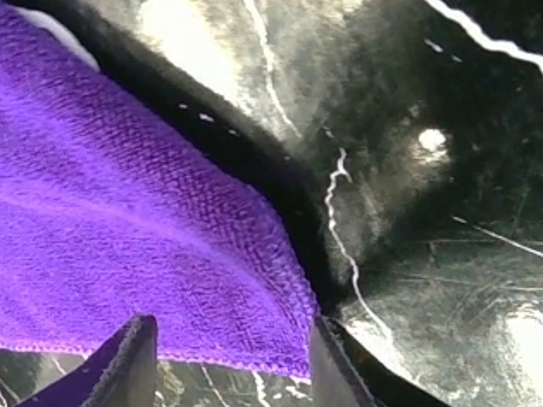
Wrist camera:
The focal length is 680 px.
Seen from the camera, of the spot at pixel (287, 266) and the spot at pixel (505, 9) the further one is the spot at pixel (287, 266).
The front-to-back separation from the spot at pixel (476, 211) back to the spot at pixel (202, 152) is 20 mm.
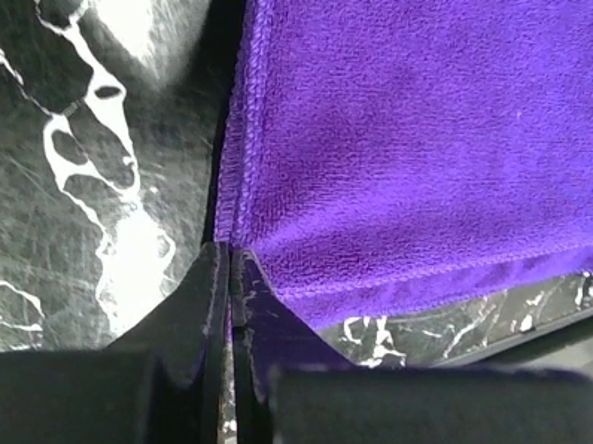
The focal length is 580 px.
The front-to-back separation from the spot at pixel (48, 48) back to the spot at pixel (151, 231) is 53 mm.
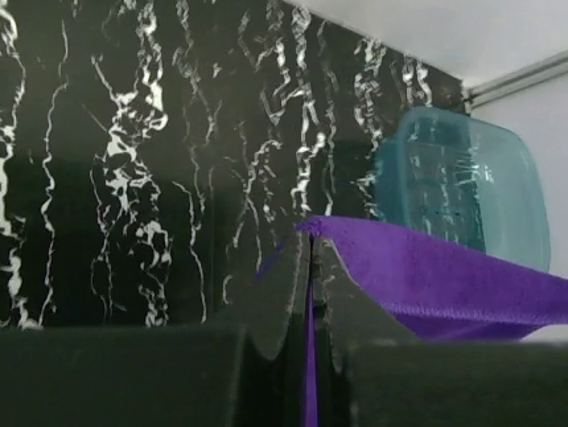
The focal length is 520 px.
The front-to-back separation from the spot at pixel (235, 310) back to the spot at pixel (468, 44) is 692 mm.
